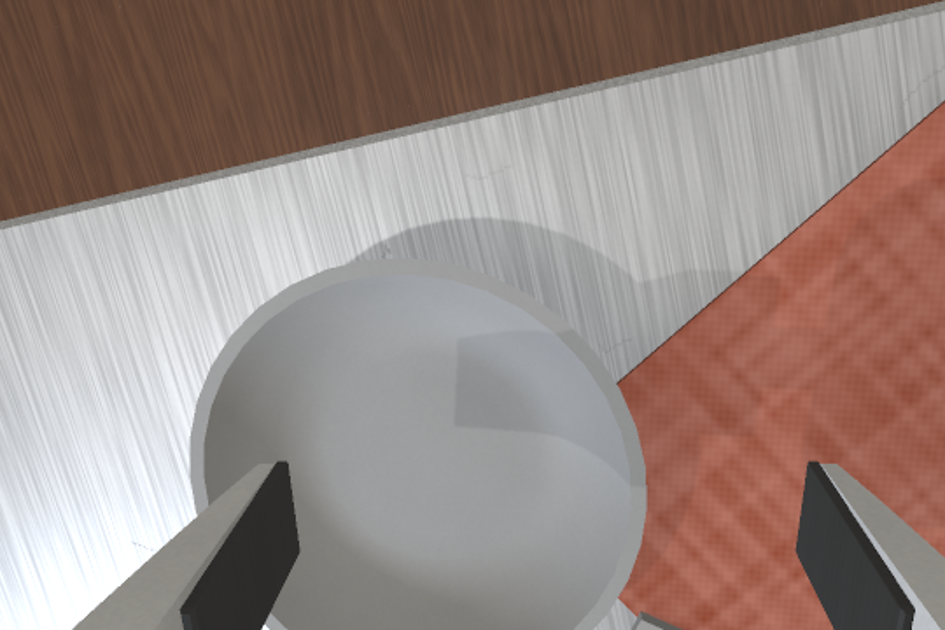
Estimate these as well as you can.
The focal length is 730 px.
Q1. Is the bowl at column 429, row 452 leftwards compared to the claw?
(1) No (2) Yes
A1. (2) Yes

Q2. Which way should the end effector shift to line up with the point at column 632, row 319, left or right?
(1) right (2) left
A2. (1) right

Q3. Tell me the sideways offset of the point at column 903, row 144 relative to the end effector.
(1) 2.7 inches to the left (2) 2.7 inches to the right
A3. (2) 2.7 inches to the right

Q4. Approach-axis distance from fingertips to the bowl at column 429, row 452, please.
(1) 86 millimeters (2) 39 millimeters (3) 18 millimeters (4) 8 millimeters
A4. (2) 39 millimeters

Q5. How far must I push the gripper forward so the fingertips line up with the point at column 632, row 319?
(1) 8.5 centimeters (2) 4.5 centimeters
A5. (2) 4.5 centimeters

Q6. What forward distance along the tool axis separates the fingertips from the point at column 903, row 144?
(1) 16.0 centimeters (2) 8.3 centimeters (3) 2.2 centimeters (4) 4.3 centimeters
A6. (4) 4.3 centimeters

